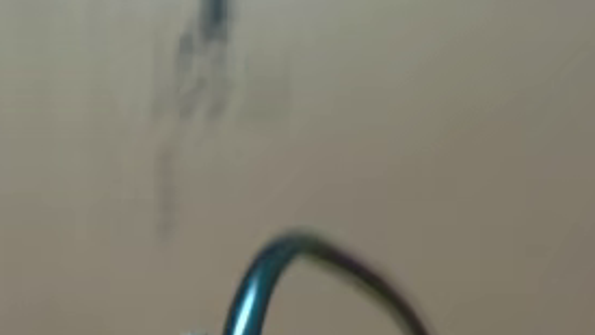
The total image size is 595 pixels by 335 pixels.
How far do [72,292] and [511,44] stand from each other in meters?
0.42

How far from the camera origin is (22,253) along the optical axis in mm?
586

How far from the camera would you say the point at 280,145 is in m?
0.57

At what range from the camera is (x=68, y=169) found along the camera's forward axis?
0.57m

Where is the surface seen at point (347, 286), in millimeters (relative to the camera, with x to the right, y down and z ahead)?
(40, 99, 605)

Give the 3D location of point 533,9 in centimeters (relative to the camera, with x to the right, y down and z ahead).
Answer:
(18.1, -12.3, 55.1)

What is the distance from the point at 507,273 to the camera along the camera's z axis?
0.61 meters

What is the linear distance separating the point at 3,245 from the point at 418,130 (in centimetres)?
36.0

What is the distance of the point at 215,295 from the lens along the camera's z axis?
1.978ft

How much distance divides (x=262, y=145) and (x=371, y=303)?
0.540 feet

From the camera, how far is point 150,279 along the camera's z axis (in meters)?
0.60

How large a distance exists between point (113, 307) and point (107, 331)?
0.075 ft

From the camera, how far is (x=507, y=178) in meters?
0.59

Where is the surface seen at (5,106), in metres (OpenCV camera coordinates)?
(-0.240, -0.050, 0.557)

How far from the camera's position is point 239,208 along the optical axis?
585mm

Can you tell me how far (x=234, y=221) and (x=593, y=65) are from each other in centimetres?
31.1

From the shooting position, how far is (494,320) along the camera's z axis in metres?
0.62

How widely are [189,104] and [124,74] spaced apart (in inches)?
2.27
